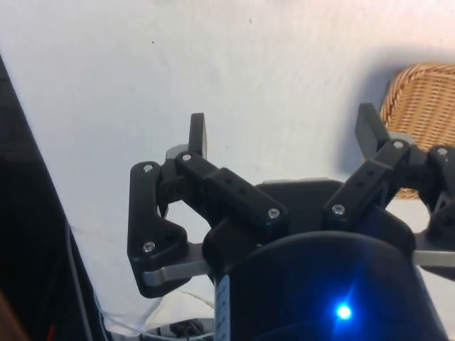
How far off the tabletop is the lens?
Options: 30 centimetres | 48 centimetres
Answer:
48 centimetres
